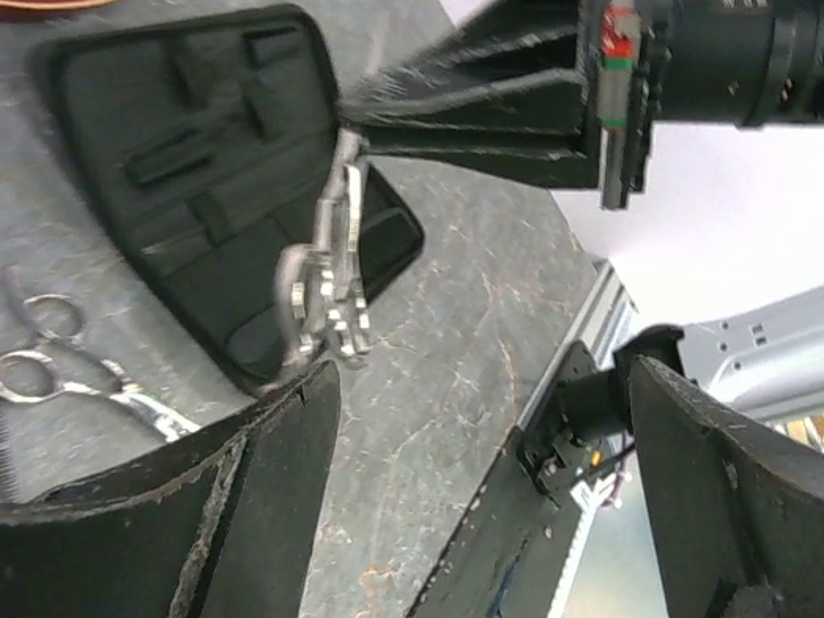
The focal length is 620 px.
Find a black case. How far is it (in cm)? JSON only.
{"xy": [196, 122], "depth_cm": 36.2}
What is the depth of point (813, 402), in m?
0.77
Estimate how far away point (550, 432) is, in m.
0.57
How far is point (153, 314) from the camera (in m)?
0.33
